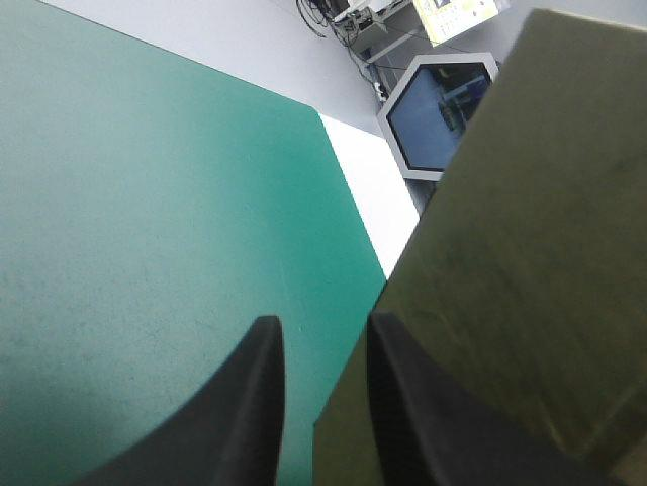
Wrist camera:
**Question:** Which has more distance from the camera: pixel (x=211, y=352) or pixel (x=431, y=152)?
**Answer:** pixel (x=431, y=152)

**Question:** For pixel (x=125, y=430) and pixel (x=83, y=64), whose distance to the camera is larger?
**Answer:** pixel (x=83, y=64)

**Question:** Of pixel (x=84, y=146) and pixel (x=56, y=347), which lies nearer to the camera?
**Answer:** pixel (x=56, y=347)

**Question:** Give me the depth of pixel (x=87, y=259). Give it in cm.
**Answer:** ~41.1 cm

